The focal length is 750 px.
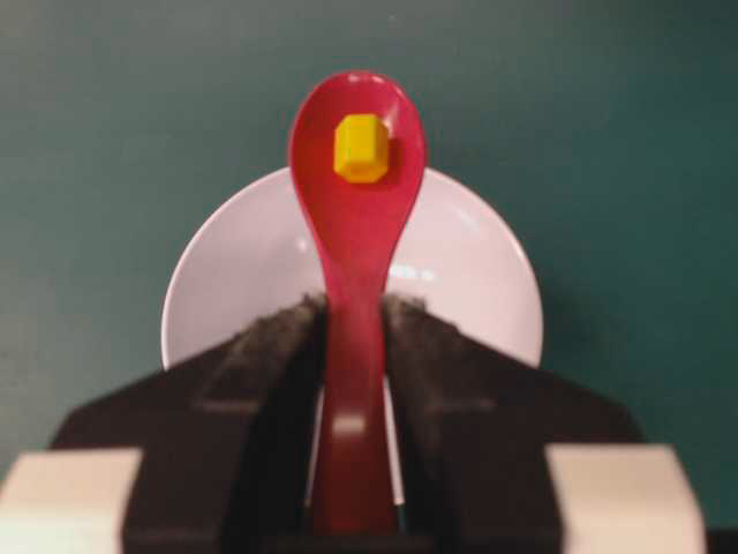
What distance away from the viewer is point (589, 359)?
1.181 ft

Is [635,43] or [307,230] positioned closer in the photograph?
[307,230]

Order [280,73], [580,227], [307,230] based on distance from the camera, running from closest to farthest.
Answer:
[307,230]
[580,227]
[280,73]

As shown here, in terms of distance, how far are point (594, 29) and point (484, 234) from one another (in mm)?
205

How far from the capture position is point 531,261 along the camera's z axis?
38.3 cm

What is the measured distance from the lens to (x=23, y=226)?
397 millimetres

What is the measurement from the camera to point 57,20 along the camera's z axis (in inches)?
18.14

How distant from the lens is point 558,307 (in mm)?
372

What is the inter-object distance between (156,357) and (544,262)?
0.655 ft

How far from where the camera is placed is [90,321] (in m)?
0.37

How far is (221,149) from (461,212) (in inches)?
6.20

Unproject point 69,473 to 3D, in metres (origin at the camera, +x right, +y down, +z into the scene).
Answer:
(-0.029, 0.018, 0.074)

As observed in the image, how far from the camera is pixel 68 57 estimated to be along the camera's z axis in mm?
447

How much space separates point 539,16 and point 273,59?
6.43 inches

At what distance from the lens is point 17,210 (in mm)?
401

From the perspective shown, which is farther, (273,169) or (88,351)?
(273,169)

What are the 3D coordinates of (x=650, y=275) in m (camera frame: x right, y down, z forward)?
(0.145, -0.006, 0.379)

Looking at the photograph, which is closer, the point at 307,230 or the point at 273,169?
the point at 307,230

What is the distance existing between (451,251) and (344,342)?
0.19 m

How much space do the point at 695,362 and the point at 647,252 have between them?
6.2 centimetres

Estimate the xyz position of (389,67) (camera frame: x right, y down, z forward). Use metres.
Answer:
(0.015, -0.129, 0.440)

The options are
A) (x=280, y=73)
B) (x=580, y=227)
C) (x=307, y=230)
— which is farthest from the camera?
(x=280, y=73)

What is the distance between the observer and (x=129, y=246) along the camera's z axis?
391 millimetres
